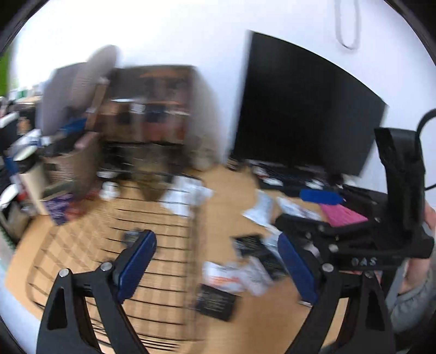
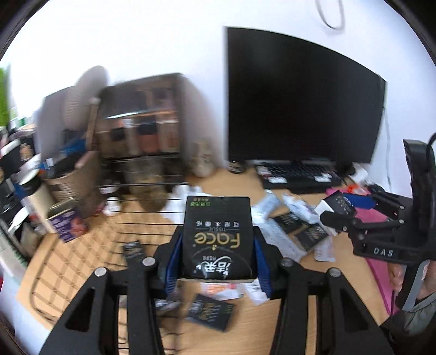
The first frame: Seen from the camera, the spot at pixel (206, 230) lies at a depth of 13.7 in.
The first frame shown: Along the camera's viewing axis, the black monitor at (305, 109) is 13.5 in out.
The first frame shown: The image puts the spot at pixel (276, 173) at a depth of 21.0 in.
